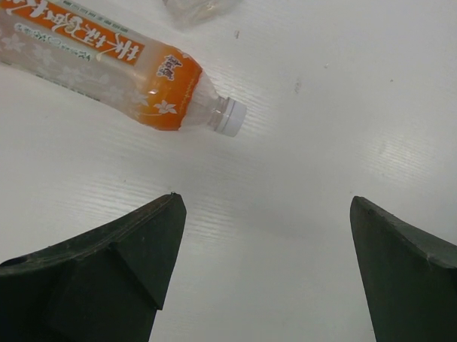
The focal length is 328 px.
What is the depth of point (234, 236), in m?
0.327
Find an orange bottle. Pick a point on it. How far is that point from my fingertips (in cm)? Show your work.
Where the fingertips would meet: at (266, 201), depth ≈ 14.9 cm
Orange bottle: at (103, 64), depth ≈ 21.6 cm
Ahead = object depth - fingertip depth = 21.6 - 14.9 = 6.7 cm
Right of the fingertips ≈ -11.1 cm
Down from the fingertips ≈ -8.4 cm
Straight-line distance = sqrt(ahead^2 + right^2 + down^2) = sqrt(6.7^2 + (-11.1)^2 + (-8.4)^2) = 15.4 cm
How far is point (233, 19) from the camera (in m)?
0.293
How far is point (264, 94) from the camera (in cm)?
31.1
